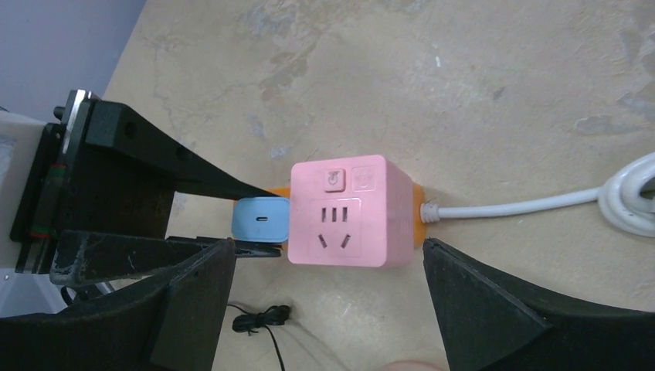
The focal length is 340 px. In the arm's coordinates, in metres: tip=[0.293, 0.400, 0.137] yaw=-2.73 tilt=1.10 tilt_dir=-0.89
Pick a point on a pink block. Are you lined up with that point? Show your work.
Pink block: pixel (351, 229)
Where the gripper would land, going straight down: (355, 252)
Gap right in the picture ≈ -0.002 m
Gap up in the picture ≈ 0.012 m
Picture right, in the arm's axes = (cos(yaw), sin(yaw)) = (cos(-2.73), sin(-2.73)) = (-0.916, -0.400)
Picture up, in the arm's axes = (-sin(yaw), cos(yaw)) = (0.400, -0.916)
Move = gap right · picture right + gap up · picture up = -0.002 · (-0.916, -0.400) + 0.012 · (0.400, -0.916) = (0.007, -0.010) m
Target = tip + move = (0.293, 0.400) + (0.007, -0.010) = (0.300, 0.390) m
Length of the move = √(0.007² + (-0.010)²) = 0.012 m
Lined up (within 0.02 m)? 0.012 < 0.02, so yes
